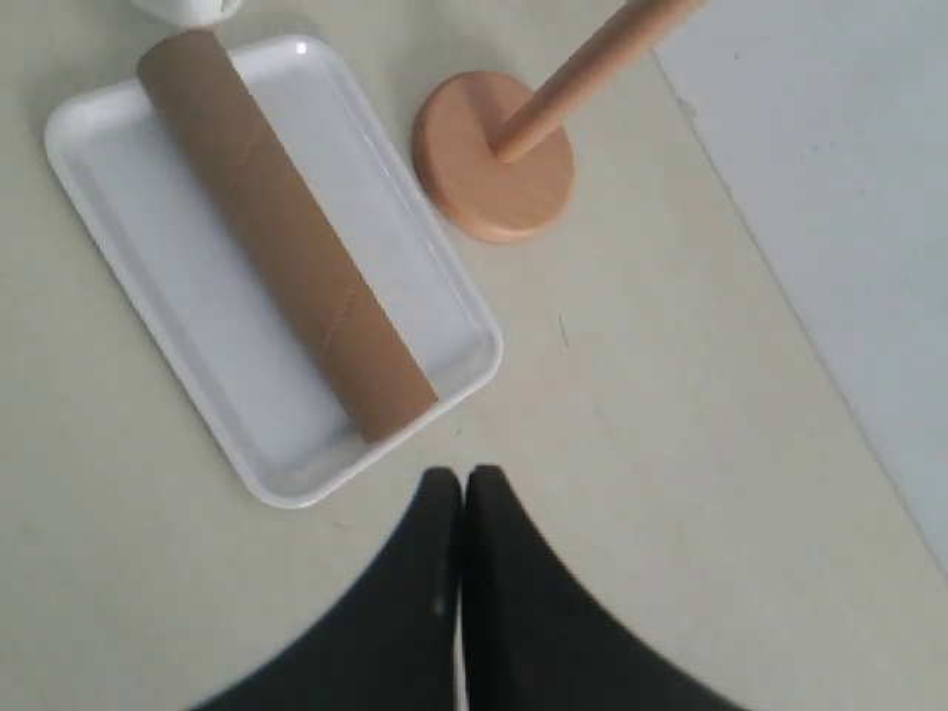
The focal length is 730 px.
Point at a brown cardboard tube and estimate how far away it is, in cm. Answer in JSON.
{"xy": [239, 159], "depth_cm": 39.8}
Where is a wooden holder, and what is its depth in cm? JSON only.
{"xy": [492, 154], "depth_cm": 52.7}
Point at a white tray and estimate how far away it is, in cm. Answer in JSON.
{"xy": [291, 443], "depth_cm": 43.2}
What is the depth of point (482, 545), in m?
0.09
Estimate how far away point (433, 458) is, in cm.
47.1
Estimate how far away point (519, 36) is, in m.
0.59
